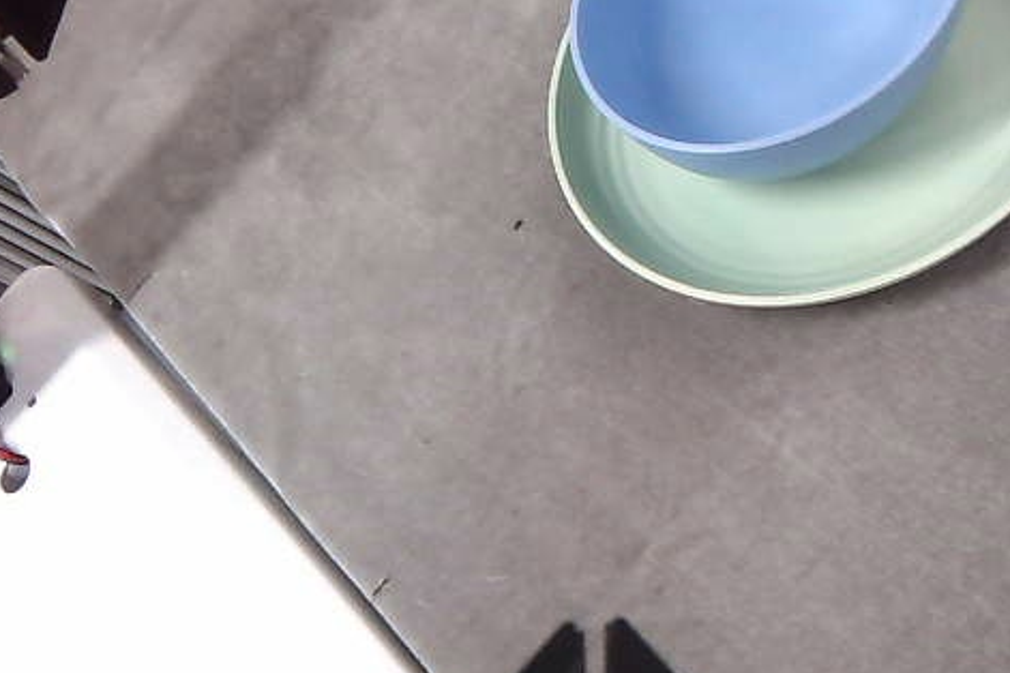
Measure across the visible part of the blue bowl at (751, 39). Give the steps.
Real span: about 12.8 cm
Opposite edges: (571, 45), (946, 45)
Span in the image = 946 - 571 = 375 px
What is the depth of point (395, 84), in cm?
45.7
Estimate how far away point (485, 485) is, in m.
0.372
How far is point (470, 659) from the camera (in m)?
0.352
